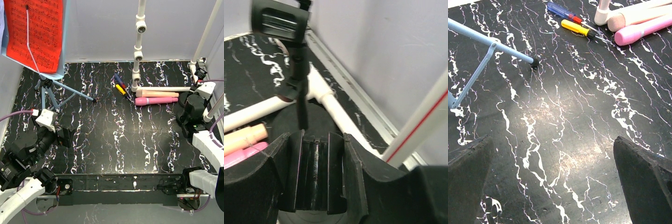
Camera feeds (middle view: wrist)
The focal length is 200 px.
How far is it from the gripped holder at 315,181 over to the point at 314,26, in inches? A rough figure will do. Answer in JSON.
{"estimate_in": 19}
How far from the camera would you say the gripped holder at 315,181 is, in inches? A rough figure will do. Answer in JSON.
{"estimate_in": 5}
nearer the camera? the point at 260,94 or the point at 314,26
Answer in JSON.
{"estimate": "point at 260,94"}
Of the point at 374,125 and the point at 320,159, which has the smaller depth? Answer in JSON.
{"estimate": "point at 320,159"}
